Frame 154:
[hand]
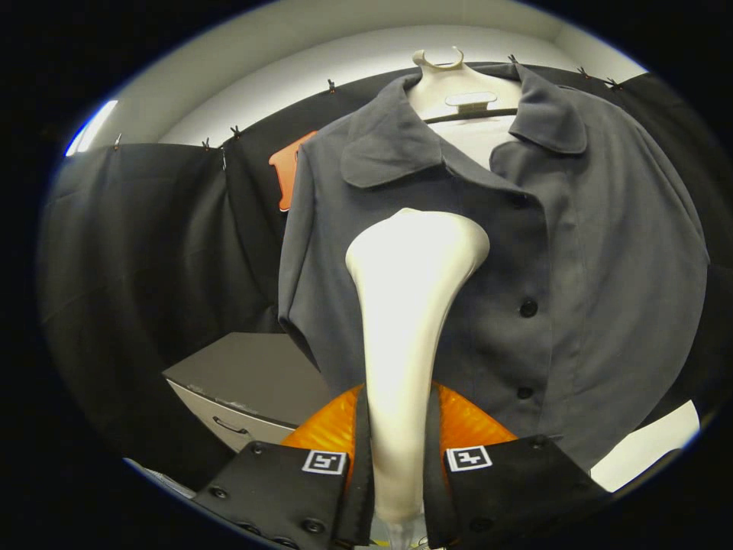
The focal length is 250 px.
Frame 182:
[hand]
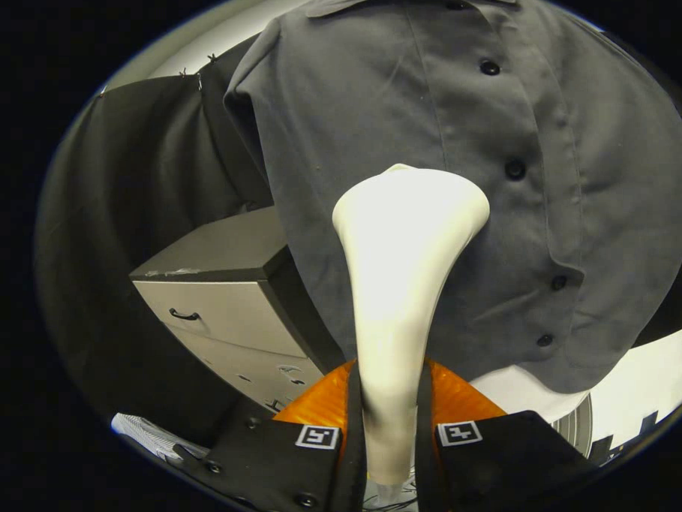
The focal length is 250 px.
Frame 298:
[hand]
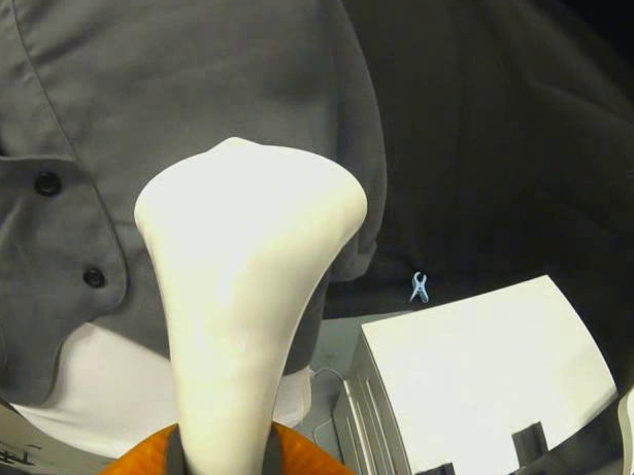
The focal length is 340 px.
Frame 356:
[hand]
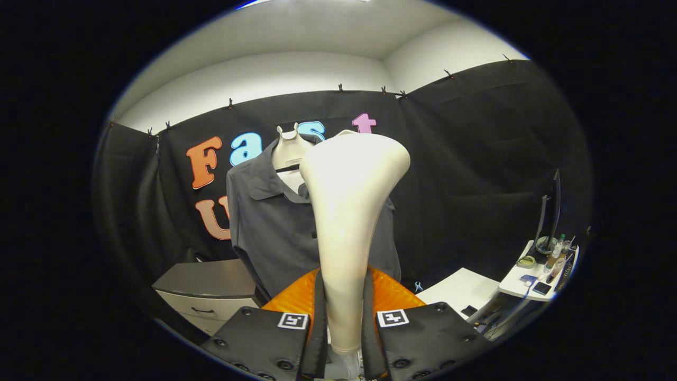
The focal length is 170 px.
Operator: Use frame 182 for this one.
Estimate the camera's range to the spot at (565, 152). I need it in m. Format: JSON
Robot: {"answer_m": 0.099}
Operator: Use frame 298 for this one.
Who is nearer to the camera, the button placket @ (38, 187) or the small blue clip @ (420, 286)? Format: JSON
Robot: {"answer": "button placket"}
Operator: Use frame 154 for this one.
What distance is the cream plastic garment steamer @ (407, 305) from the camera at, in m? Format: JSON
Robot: {"answer_m": 0.119}
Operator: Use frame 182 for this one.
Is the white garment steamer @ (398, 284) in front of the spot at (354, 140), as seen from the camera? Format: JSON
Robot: {"answer": true}
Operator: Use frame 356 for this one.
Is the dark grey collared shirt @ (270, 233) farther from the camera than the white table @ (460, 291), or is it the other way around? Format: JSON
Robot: {"answer": "white table"}
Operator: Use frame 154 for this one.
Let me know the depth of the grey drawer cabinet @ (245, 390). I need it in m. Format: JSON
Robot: {"answer_m": 0.354}
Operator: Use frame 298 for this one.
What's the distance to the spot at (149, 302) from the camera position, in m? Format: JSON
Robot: {"answer_m": 0.199}
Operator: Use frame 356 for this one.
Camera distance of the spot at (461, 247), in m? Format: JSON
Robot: {"answer_m": 1.001}
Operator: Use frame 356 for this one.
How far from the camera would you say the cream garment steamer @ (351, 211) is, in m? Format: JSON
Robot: {"answer_m": 0.114}
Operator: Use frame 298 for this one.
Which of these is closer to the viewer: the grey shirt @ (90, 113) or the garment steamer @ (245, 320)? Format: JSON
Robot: {"answer": "garment steamer"}
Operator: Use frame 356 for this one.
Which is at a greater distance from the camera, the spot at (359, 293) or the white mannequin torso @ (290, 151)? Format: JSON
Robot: {"answer": "white mannequin torso @ (290, 151)"}
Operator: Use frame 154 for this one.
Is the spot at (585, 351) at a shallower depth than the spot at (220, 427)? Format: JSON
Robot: {"answer": true}
